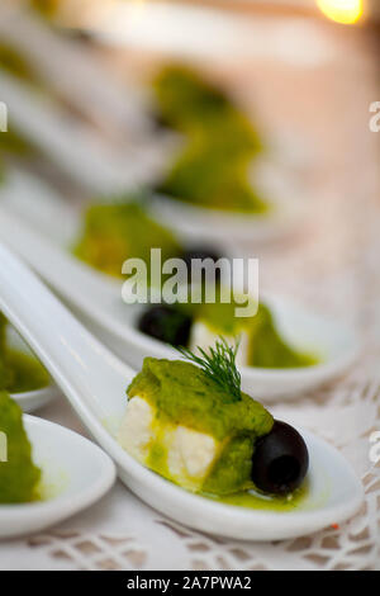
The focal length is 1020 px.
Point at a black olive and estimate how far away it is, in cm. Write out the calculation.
Pixel: (280, 460)
Edges: (272, 493), (288, 425)
Span in the image = sqrt((288 - 272)^2 + (493 - 425)^2) = 70 px
Physical span: about 1.6 cm
Distance = focal length * physical span / span in the image = 1020 * 1.6 / 70 = 23.3 cm
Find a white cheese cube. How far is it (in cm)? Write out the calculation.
Pixel: (137, 427)
Edges: (136, 458), (139, 397)
Span in the image = sqrt((139 - 136)^2 + (458 - 397)^2) = 61 px
Physical span: about 1.5 cm
Distance = focal length * physical span / span in the image = 1020 * 1.5 / 61 = 25.1 cm
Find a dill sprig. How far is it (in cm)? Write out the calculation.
Pixel: (218, 365)
Edges: (196, 346), (241, 389)
Span in the image = sqrt((241 - 196)^2 + (389 - 346)^2) = 62 px
Physical span: about 1.5 cm
Distance = focal length * physical span / span in the image = 1020 * 1.5 / 62 = 24.7 cm
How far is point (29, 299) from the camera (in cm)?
27.2
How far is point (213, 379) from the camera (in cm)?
24.9
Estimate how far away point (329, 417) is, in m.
0.29
